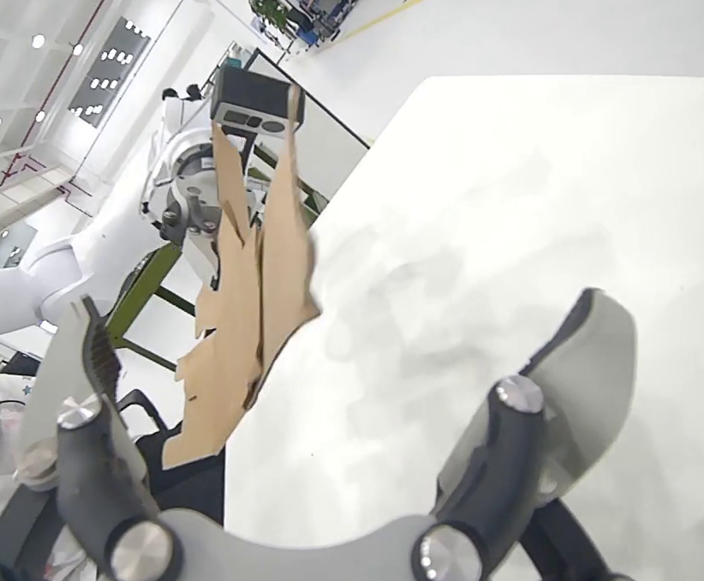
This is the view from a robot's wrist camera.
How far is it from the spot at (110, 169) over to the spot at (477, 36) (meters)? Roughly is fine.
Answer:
5.22 meters
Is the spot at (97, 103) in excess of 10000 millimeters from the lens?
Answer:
no
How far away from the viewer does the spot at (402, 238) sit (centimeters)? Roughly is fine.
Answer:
47 centimeters
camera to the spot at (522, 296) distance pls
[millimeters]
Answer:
300 millimeters
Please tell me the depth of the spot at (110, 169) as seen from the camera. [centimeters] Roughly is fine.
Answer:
520 centimeters
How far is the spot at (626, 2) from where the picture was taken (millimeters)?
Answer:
1186 millimeters
